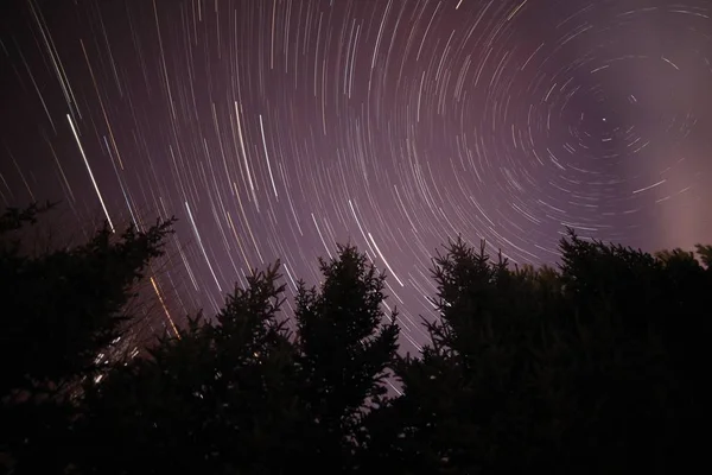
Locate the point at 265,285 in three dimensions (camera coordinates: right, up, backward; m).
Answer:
(-1.94, -1.03, -7.04)

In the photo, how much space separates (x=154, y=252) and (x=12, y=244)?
7.12 feet

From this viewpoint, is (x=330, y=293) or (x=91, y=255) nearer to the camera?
(x=91, y=255)

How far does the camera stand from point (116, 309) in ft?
20.1

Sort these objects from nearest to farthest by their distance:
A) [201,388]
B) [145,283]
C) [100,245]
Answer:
[201,388] → [100,245] → [145,283]

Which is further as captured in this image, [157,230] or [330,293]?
[330,293]

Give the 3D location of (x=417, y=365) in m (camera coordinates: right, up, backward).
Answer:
(1.07, -2.23, -5.76)

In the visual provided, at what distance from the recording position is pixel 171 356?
5.21 metres

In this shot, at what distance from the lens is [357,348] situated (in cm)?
762

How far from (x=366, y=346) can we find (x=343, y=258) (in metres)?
2.61

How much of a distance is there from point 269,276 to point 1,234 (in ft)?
17.2

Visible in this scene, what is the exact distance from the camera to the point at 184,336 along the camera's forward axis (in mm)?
5332

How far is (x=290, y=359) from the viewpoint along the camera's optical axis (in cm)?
547

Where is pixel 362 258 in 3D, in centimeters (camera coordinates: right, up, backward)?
(19, -60, -952)

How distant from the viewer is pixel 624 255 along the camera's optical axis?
7609mm

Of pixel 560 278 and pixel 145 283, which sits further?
pixel 145 283

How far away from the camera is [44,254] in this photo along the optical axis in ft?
20.2

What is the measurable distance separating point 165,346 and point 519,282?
7.07 metres

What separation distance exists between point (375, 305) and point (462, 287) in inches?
89.8

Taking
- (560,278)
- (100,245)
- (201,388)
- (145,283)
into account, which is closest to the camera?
(201,388)

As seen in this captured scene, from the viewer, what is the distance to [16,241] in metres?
5.80

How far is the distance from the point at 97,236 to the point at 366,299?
6.13 meters

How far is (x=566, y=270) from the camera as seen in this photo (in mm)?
7742
